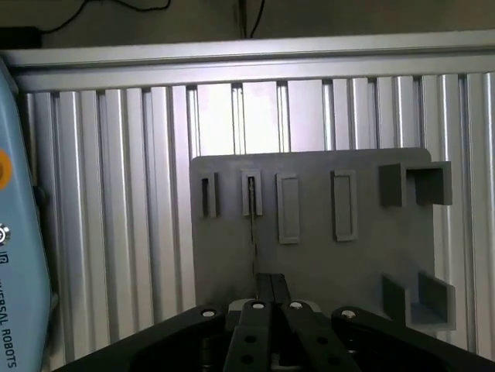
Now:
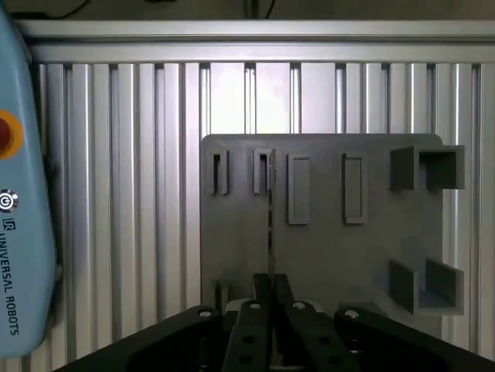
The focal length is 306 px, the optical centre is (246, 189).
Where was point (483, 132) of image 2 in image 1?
[471, 142]
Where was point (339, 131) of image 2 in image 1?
[328, 147]
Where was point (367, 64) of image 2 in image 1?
[354, 79]
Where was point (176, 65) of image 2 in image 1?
[163, 88]
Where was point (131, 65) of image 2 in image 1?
[118, 90]
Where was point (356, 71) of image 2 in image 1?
[343, 86]
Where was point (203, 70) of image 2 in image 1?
[190, 92]
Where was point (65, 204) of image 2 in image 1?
[58, 231]
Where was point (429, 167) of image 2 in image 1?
[418, 182]
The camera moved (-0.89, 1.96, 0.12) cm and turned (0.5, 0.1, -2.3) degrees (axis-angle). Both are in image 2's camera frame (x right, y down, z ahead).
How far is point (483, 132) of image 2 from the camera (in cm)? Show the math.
Match in image 1: (471, 142)
Lens distortion: small
With the camera's turn undone = (471, 142) rotated by (-0.5, -0.1, 2.3) degrees = (472, 154)
Disparity in y = 154 - 132 = 22 px
Pixels from centre = 154 - 189 = -35 px
Depth = (focal length * move down - pixels from centre * move ahead) / disparity = (306 * 1.96 - (-35) * 0.12) / 22 = (599.76 - (-4.2)) / 22 = 603.96 / 22 = 27.5 cm
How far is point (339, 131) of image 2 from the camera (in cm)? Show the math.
Match in image 1: (328, 147)
Lens distortion: small
With the camera's turn undone = (328, 147) rotated by (-0.5, -0.1, 2.3) degrees = (329, 153)
Disparity in y = 153 - 131 = 22 px
Pixels from centre = 153 - 189 = -36 px
Depth = (focal length * move down - pixels from centre * move ahead) / disparity = (306 * 1.96 - (-36) * 0.12) / 22 = (599.76 - (-4.32)) / 22 = 604.08 / 22 = 27.5 cm
